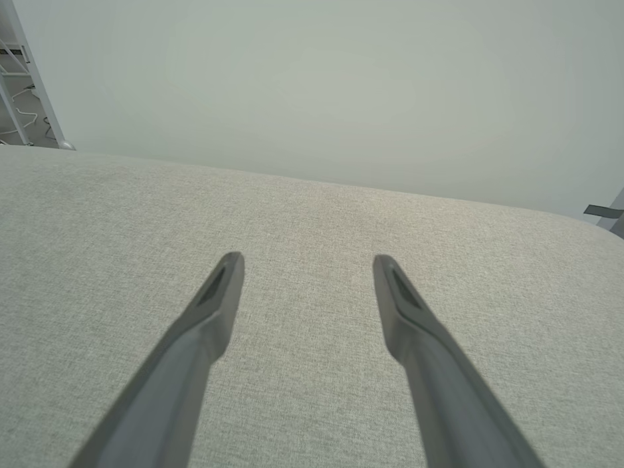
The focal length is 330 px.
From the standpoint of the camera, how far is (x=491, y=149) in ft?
1.91

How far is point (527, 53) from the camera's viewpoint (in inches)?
19.17

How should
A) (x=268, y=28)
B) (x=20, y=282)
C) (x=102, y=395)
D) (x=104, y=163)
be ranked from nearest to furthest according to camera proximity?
(x=102, y=395) < (x=20, y=282) < (x=104, y=163) < (x=268, y=28)

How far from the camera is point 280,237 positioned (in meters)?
0.33

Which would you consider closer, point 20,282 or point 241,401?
point 241,401

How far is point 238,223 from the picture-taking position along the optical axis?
0.34 meters

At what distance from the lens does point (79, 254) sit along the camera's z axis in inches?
11.31

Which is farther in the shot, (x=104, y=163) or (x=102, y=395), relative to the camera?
(x=104, y=163)

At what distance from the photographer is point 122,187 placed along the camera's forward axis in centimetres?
38.6

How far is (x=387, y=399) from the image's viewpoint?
21.6cm

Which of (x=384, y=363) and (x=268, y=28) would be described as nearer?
(x=384, y=363)

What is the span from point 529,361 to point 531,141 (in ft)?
1.49

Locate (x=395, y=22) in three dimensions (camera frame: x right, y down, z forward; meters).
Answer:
(0.126, -0.321, 0.491)

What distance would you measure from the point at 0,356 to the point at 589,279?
20.39 inches

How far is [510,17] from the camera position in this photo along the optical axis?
463 mm

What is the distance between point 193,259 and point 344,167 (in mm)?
427

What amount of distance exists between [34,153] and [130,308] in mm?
389

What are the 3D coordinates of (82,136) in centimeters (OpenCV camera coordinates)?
(-54.1, -22.9, 72.9)

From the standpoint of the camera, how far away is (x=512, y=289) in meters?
0.31

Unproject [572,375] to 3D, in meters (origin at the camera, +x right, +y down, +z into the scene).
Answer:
(0.192, 0.105, 0.242)

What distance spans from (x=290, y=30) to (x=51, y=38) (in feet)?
1.61

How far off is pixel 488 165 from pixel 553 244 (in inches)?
10.34

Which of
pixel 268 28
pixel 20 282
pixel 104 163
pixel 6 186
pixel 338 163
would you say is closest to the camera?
pixel 20 282
